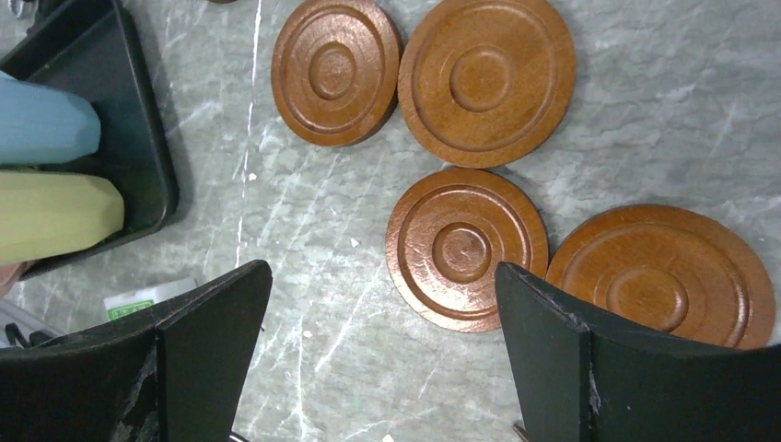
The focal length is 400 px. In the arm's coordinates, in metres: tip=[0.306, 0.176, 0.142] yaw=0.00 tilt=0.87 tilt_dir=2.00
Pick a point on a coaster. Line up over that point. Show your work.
Coaster: at (464, 225)
Where the gripper would land: (474, 230)
Offset right in the image ≈ -0.006 m
Offset up in the image ≈ 0.004 m
Image right, in the arm's axes = (cos(yaw), sin(yaw)) = (cos(0.00), sin(0.00)) = (1.000, 0.000)
Image up, in the arm's axes = (-sin(yaw), cos(yaw)) = (0.000, 1.000)
Move = offset right × image right + offset up × image up = -0.006 × (1.000, 0.000) + 0.004 × (0.000, 1.000) = (-0.006, 0.004) m
New position = tip + move = (0.306, 0.176) + (-0.006, 0.004) = (0.300, 0.180) m
Length of the move = √((-0.006)² + 0.004²) = 0.007 m
Lined up before the move (within 0.02 m)? 0.007 < 0.02, so yes
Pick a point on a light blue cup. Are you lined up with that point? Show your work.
Light blue cup: at (50, 123)
Where the gripper would land: (474, 230)
Offset right in the image ≈ -0.389 m
Offset up in the image ≈ 0.086 m
Image right, in the arm's axes = (cos(yaw), sin(yaw)) = (cos(0.00), sin(0.00)) = (1.000, 0.000)
Image up, in the arm's axes = (-sin(yaw), cos(yaw)) = (0.000, 1.000)
Move = offset right × image right + offset up × image up = -0.389 × (1.000, 0.000) + 0.086 × (0.000, 1.000) = (-0.389, 0.086) m
New position = tip + move = (0.306, 0.176) + (-0.389, 0.086) = (-0.083, 0.262) m
Length of the move = √((-0.389)² + 0.086²) = 0.398 m
Lined up (within 0.02 m)? 0.398 ≥ 0.02, so no
